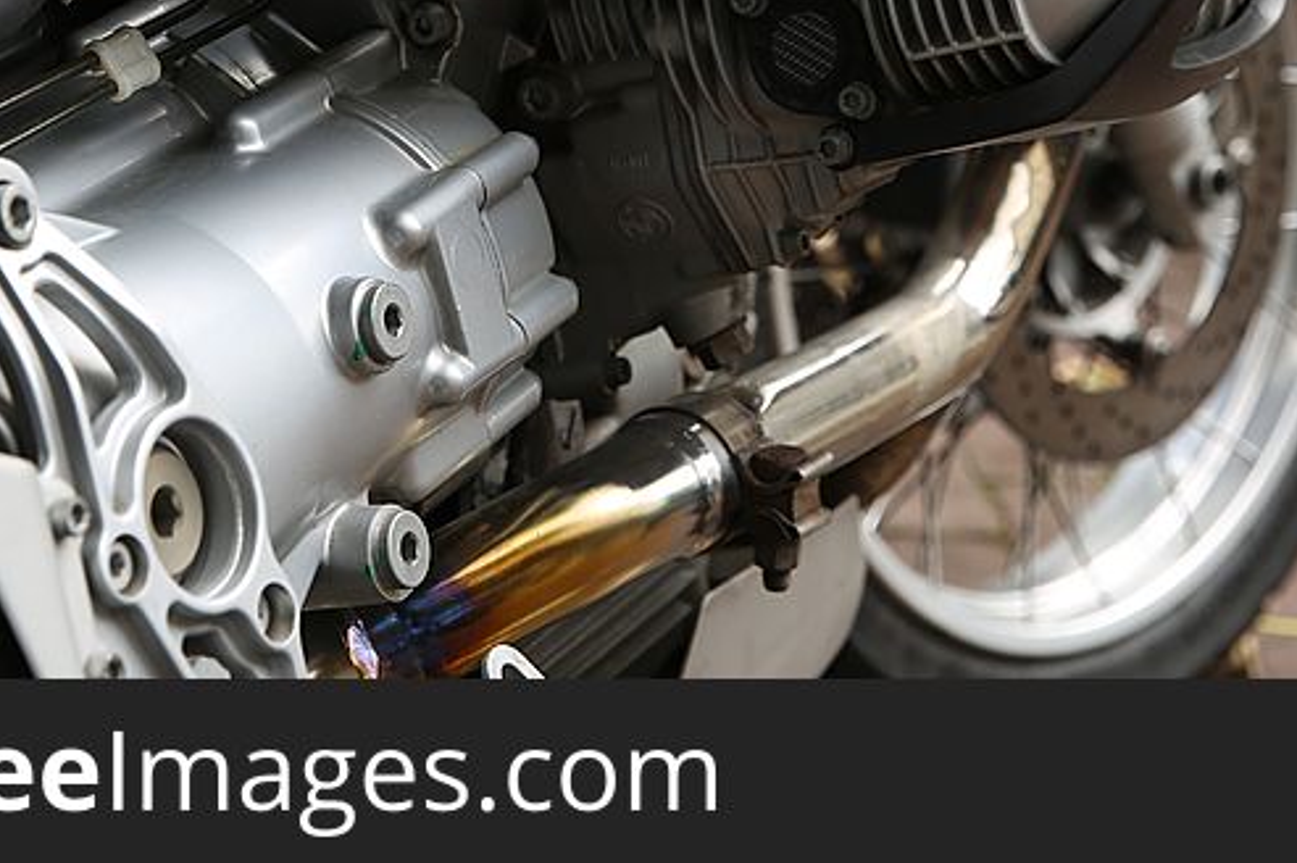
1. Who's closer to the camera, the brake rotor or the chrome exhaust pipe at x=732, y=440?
The chrome exhaust pipe.
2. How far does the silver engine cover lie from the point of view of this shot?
4.5 ft.
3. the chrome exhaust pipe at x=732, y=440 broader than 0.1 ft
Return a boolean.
True
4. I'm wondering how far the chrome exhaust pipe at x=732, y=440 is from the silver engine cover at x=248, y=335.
1.0 ft.
